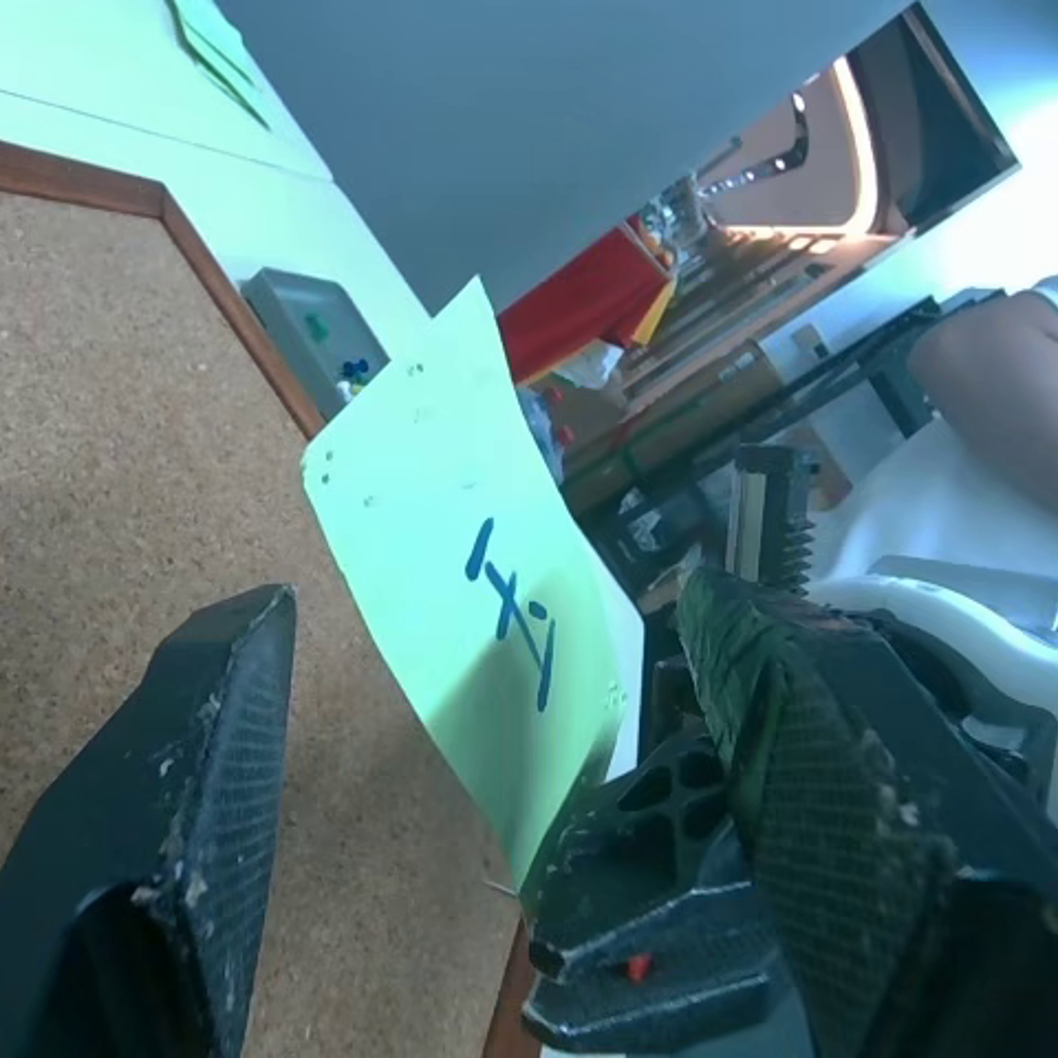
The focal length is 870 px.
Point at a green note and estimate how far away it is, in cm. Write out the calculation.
Pixel: (508, 638)
Edges: (383, 370), (577, 778)
Size in the image = sqrt((577 - 383)^2 + (778 - 370)^2) = 452 px
Real size ≈ 6.2 cm
Distance = focal length * real size / size in the image = 870 * 6.2 / 452 = 11.9 cm
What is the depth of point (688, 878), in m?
0.097
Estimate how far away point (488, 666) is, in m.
0.112
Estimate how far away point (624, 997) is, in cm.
9.2
